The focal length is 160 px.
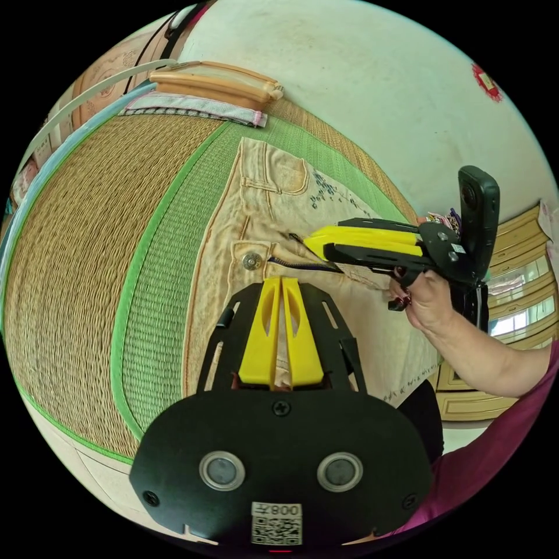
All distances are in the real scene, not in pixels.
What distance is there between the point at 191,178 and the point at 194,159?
0.209 feet

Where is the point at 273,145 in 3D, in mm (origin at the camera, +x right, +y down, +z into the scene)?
(-31, -421, 394)

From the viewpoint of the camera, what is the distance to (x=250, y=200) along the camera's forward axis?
29.4 cm

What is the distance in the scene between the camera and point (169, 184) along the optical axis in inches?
8.92

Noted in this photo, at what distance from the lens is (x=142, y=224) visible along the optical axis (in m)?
0.193

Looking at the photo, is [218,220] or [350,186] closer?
[218,220]

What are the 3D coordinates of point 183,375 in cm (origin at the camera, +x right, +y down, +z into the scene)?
(-13.6, 12.3, 17.6)

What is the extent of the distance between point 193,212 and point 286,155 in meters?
0.309

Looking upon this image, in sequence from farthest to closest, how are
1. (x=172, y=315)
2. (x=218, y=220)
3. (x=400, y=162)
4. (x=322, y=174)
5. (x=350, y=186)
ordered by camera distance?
(x=400, y=162), (x=350, y=186), (x=322, y=174), (x=218, y=220), (x=172, y=315)

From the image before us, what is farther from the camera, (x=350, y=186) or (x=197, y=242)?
(x=350, y=186)

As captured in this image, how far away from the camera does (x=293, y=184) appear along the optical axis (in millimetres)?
365

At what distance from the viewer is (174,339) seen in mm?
186

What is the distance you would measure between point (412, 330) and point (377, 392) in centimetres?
33.0

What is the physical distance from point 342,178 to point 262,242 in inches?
20.64

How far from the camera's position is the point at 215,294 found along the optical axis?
0.225 metres

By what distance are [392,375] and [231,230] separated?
0.595m

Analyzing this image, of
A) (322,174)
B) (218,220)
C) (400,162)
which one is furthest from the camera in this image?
(400,162)

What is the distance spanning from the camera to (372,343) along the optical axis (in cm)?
37.7

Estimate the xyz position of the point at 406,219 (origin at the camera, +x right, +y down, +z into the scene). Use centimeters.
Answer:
(86.6, -45.8, 91.9)

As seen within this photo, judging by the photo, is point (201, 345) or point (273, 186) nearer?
point (201, 345)

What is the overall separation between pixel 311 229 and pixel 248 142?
0.275 meters

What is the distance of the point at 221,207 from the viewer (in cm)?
26.5

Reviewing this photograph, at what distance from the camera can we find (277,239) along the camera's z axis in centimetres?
29.2
